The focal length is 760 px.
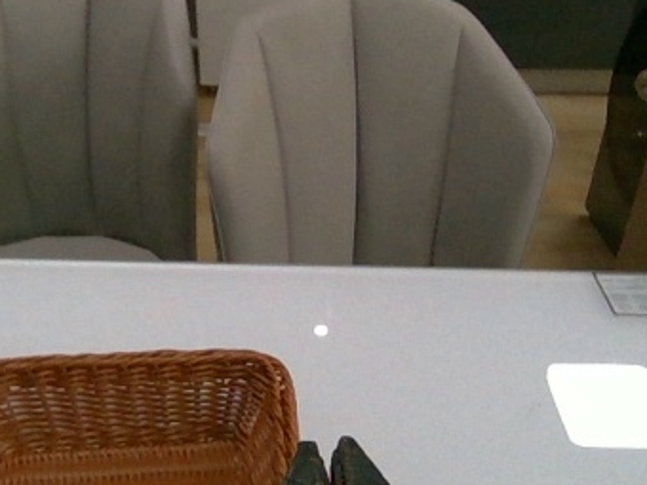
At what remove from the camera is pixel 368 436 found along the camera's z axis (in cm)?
56.9

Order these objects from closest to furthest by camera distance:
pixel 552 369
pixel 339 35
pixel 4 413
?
pixel 4 413, pixel 552 369, pixel 339 35

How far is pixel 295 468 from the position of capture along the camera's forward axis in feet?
0.299

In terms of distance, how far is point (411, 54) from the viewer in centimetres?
103.8

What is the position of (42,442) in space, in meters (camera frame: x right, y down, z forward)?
(-0.203, 0.144, 0.526)

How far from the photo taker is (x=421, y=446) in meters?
0.568

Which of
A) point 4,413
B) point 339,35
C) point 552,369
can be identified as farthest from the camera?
point 339,35

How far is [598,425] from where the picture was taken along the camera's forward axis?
615 millimetres

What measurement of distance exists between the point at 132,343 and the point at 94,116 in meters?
0.655

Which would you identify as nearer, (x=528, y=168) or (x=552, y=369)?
(x=552, y=369)

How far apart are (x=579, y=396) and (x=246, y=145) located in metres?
0.543

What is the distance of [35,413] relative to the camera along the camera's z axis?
0.526 meters

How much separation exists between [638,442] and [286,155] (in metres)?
0.619

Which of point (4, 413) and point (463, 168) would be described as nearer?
point (4, 413)

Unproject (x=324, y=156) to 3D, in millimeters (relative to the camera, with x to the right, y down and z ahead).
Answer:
(0, -119, 1075)

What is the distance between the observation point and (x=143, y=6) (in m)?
1.114

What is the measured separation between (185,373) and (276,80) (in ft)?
1.938

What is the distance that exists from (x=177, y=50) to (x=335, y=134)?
272mm

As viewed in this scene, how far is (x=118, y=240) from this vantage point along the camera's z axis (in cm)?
134.5

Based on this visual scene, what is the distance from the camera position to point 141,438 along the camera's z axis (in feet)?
1.752

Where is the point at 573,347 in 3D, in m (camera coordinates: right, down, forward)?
(0.228, 0.096, 0.705)

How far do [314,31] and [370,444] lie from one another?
0.633 meters
